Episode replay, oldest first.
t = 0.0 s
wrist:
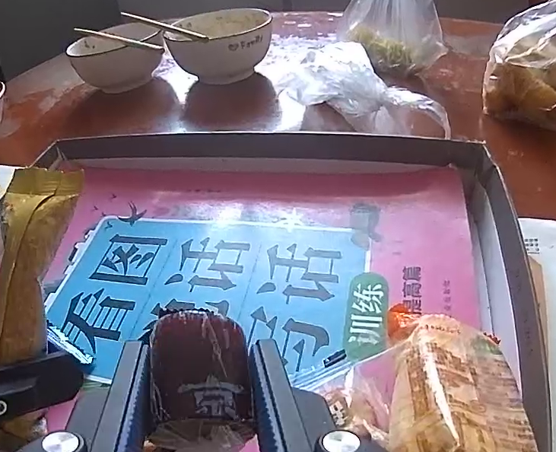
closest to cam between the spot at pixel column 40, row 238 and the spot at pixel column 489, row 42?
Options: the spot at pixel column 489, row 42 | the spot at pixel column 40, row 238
the spot at pixel column 40, row 238
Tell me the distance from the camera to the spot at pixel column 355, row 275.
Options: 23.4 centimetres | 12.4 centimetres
23.4 centimetres
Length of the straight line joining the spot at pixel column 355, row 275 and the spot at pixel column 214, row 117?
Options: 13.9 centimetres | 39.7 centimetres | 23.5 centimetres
23.5 centimetres
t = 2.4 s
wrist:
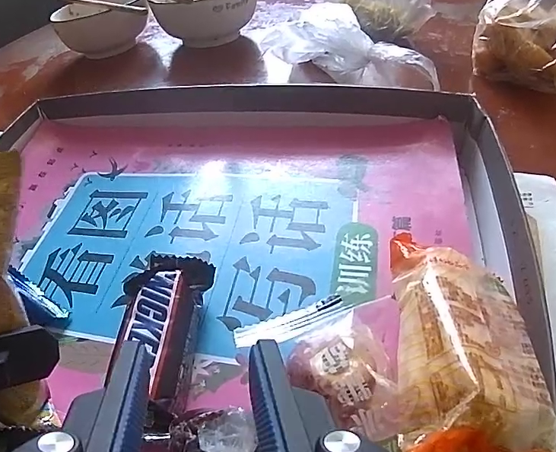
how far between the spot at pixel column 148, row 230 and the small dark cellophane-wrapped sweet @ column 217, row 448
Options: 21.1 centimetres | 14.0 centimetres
14.0 centimetres
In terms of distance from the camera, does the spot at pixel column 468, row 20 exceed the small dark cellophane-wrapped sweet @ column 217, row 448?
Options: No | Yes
Yes
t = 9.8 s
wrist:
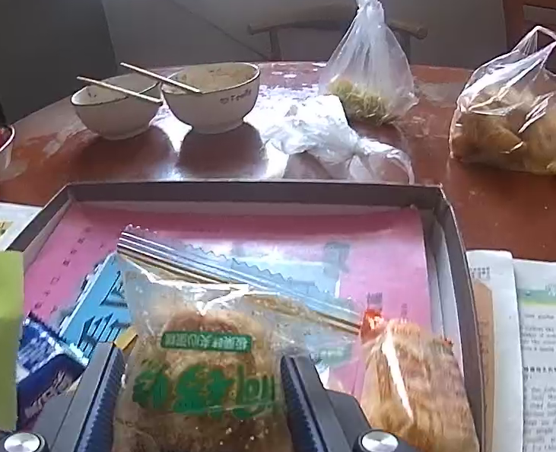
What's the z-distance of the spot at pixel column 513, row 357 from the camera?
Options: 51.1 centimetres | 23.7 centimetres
23.7 centimetres
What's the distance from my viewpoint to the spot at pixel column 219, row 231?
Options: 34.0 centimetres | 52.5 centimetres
34.0 centimetres
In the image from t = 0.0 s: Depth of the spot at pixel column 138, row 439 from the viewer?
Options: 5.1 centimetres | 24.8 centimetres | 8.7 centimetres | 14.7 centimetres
8.7 centimetres
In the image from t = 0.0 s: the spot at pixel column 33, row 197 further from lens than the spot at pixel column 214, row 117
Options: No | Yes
No
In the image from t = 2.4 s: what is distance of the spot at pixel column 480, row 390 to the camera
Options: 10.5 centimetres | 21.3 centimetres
10.5 centimetres
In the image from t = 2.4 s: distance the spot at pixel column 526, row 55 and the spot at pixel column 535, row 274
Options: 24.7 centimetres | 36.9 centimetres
24.7 centimetres
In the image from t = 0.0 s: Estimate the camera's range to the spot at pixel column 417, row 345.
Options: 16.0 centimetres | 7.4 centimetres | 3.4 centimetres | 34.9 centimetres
16.0 centimetres
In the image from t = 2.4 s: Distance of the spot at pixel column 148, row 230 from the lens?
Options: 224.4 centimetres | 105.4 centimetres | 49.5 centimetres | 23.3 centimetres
23.3 centimetres
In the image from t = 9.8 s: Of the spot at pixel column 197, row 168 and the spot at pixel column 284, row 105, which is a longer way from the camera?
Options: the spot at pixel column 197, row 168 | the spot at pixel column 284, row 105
the spot at pixel column 284, row 105
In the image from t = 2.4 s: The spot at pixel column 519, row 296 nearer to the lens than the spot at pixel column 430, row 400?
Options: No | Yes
No
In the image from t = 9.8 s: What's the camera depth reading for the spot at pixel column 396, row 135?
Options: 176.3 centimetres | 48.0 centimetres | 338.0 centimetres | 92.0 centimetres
48.0 centimetres
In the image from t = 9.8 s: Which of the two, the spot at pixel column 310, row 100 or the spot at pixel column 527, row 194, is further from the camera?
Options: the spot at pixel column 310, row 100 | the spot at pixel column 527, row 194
the spot at pixel column 310, row 100
